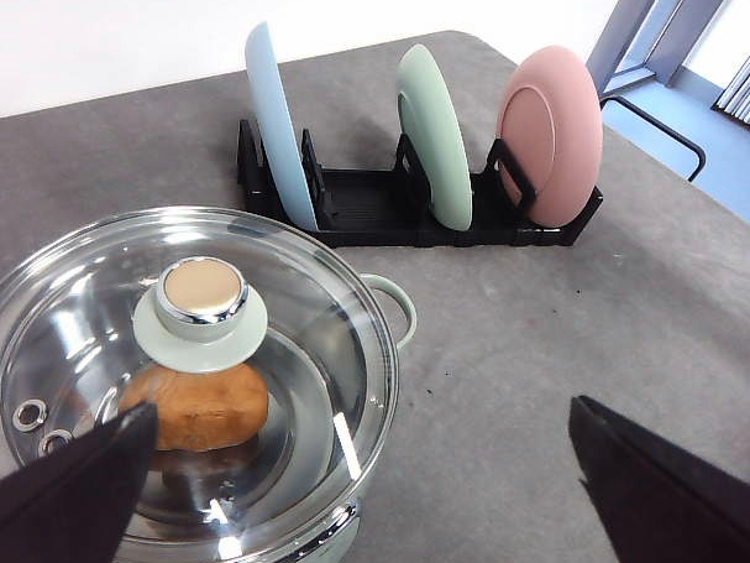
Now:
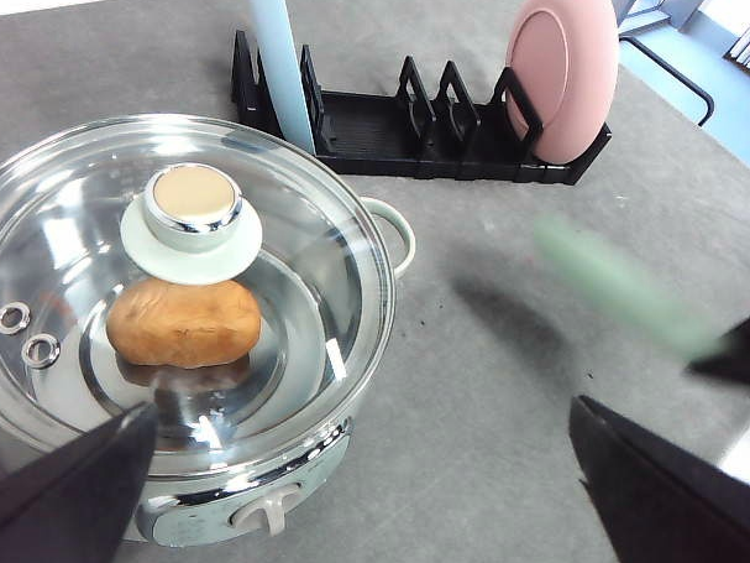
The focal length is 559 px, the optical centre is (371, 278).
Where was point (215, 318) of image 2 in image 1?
[224, 401]
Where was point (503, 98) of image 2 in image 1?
[496, 167]
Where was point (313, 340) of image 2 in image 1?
[321, 417]
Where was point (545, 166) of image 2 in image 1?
[541, 229]
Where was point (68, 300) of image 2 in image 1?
[80, 389]
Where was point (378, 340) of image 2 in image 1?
[384, 414]
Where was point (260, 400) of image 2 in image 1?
[270, 480]
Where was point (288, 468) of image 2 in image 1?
[300, 553]
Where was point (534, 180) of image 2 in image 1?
[531, 243]
